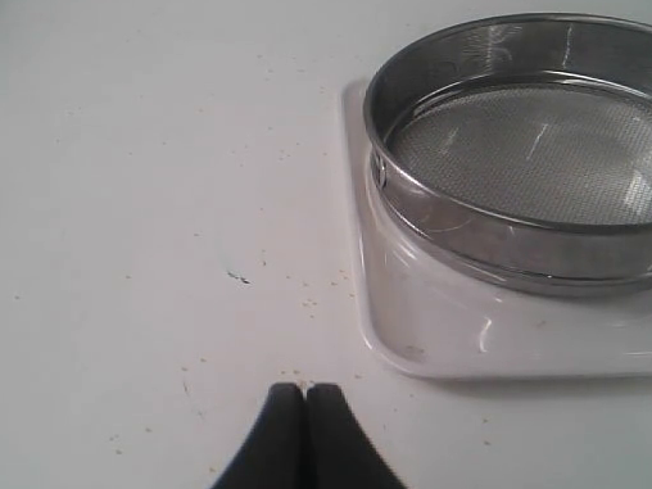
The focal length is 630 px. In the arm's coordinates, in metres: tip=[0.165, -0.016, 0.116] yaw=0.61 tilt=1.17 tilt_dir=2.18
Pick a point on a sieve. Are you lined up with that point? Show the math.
Sieve: pixel (540, 139)
Spot straight below the gripper: below the picture
Error right in the picture ≈ 0.151 m
Error up in the picture ≈ 0.272 m
Picture right, in the arm's axes = (cos(yaw), sin(yaw)) = (cos(0.61), sin(0.61)) = (0.820, 0.573)
Picture up, in the arm's axes = (-sin(yaw), cos(yaw)) = (-0.573, 0.820)
Move = error right × picture right + error up × picture up = 0.151 × (0.820, 0.573) + 0.272 × (-0.573, 0.820) = (-0.032, 0.310) m
Goal = tip + move = (0.165, -0.016) + (-0.032, 0.310) = (0.133, 0.294) m
Length of the move = √((-0.032)² + 0.310²) = 0.312 m
Lined up (within 0.02 m)? 0.312 ≥ 0.02, so no
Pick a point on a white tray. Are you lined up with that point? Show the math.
White tray: pixel (438, 322)
Spot straight below the gripper: below the picture
Error right in the picture ≈ 0.068 m
Error up in the picture ≈ 0.132 m
Picture right, in the arm's axes = (cos(yaw), sin(yaw)) = (cos(0.61), sin(0.61)) = (0.820, 0.573)
Picture up, in the arm's axes = (-sin(yaw), cos(yaw)) = (-0.573, 0.820)
Move = error right × picture right + error up × picture up = 0.068 × (0.820, 0.573) + 0.132 × (-0.573, 0.820) = (-0.020, 0.147) m
Goal = tip + move = (0.165, -0.016) + (-0.020, 0.147) = (0.145, 0.131) m
Length of the move = √((-0.020)² + 0.147²) = 0.148 m
Lined up (within 0.02 m)? 0.148 ≥ 0.02, so no
